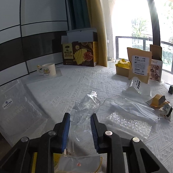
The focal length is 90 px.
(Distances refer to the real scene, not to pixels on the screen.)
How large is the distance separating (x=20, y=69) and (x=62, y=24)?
2.164ft

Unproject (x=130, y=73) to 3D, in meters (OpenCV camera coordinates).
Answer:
(0.251, -0.074, 0.473)

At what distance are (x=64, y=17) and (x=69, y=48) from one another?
46.0cm

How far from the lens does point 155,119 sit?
0.643 ft

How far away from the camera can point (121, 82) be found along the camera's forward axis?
0.467 m

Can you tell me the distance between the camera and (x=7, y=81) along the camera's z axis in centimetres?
60.7

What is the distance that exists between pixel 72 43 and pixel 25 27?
0.499 metres

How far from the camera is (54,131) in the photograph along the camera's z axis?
75 mm

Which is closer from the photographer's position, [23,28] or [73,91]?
[73,91]

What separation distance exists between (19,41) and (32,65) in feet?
0.925

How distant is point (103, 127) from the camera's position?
0.286 ft

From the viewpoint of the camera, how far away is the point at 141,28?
1601mm

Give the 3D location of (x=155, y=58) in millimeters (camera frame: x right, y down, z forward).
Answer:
(397, -162, 402)

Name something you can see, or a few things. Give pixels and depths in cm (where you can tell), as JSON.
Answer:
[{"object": "crumpled clear plastic wrapper", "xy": [86, 105]}, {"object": "brown pouch", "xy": [139, 64], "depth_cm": 41.7}, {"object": "white tablecloth", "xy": [71, 84], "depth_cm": 48.3}, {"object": "cracker box", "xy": [80, 53], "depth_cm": 76.6}, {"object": "mug", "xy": [48, 69], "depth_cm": 58.8}, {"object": "yellow wrapper", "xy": [156, 101], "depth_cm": 24.1}]

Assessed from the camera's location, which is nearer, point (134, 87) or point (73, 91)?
point (134, 87)

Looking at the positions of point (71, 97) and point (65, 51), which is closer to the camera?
point (71, 97)

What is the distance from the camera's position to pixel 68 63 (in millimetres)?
860

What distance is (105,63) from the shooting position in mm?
804
